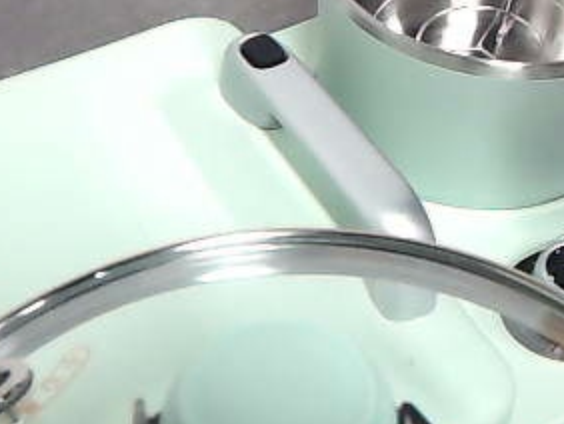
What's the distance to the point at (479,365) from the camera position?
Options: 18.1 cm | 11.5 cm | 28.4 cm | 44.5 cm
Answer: 28.4 cm
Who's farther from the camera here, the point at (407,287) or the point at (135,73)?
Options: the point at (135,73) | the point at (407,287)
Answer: the point at (135,73)
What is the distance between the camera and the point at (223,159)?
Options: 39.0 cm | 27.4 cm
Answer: 39.0 cm
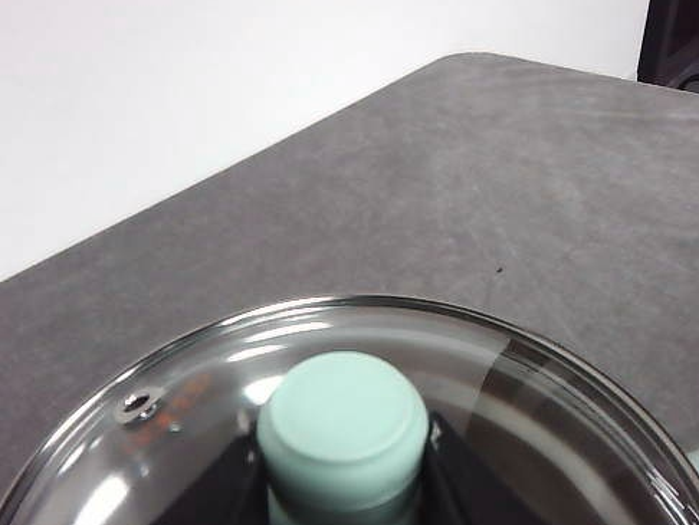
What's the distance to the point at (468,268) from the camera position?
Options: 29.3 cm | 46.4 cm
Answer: 46.4 cm
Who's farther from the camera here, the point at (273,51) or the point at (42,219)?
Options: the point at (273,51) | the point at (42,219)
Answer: the point at (273,51)
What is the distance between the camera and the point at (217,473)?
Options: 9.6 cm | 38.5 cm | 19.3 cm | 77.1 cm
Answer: 9.6 cm
